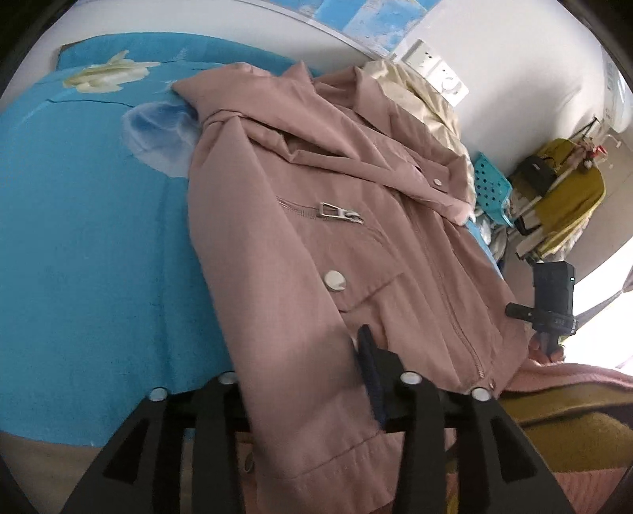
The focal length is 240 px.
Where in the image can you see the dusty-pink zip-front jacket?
(356, 221)

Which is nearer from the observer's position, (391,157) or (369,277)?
(369,277)

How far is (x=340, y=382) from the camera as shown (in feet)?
0.343

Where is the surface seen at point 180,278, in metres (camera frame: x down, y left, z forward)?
(0.003, 0.073, 0.116)

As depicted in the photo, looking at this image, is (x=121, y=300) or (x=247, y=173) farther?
(x=247, y=173)

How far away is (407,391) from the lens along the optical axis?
0.234 ft

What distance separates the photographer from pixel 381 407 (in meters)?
0.070

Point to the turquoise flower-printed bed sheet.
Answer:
(87, 245)

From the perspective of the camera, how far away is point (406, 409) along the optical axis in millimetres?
66

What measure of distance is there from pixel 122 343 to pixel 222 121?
0.590 feet

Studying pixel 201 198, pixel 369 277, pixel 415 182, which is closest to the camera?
pixel 201 198

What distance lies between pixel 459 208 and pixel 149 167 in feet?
1.269

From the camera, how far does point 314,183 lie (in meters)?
0.203

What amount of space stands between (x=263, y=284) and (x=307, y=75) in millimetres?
410

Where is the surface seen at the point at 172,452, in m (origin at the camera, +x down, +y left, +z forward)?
(0.054, 0.044, 0.048)

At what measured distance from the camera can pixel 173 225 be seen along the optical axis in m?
0.125

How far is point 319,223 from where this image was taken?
0.181 m

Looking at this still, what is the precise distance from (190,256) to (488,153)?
1.168m

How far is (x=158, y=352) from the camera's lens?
94mm
